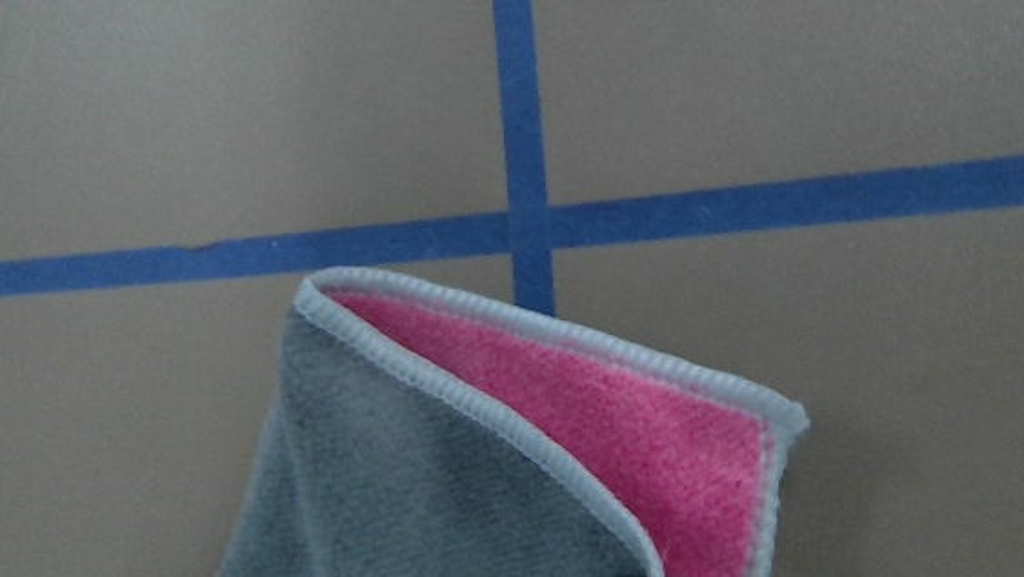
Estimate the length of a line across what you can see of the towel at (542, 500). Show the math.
True size ≈ 12.2 cm
Edge pixels: (263, 432), (770, 557)
Size in the image = √((770 - 263)² + (557 - 432)²) = 522 px
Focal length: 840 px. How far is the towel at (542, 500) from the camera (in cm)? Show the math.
Depth = focal length × true size / size in the image = 840 × 12.2 / 522 = 19.6 cm
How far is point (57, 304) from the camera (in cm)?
24.3
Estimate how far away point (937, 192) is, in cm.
17.7
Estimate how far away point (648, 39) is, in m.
0.20
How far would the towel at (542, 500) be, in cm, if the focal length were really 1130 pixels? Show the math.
Depth = focal length × true size / size in the image = 1130 × 12.2 / 522 = 26.4 cm
